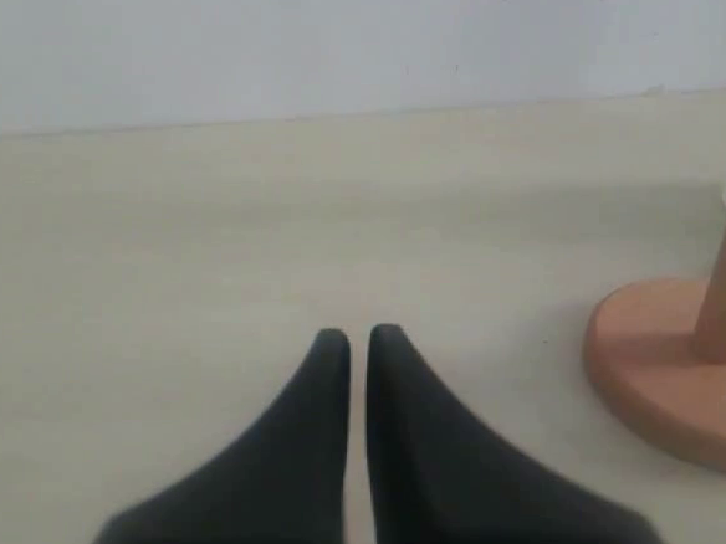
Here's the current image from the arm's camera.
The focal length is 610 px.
Compute the norm of the vector from the surface at column 106, row 426 to the surface at column 245, row 296. (Unit: centimeters)
11.8 centimeters

Quick one: depth of the surface at column 245, row 296? (Unit: centimeters)
40.8 centimeters

Can you estimate how far the surface at column 371, row 528 is from the surface at column 435, row 332? (Unit: centimeters)
12.8 centimeters

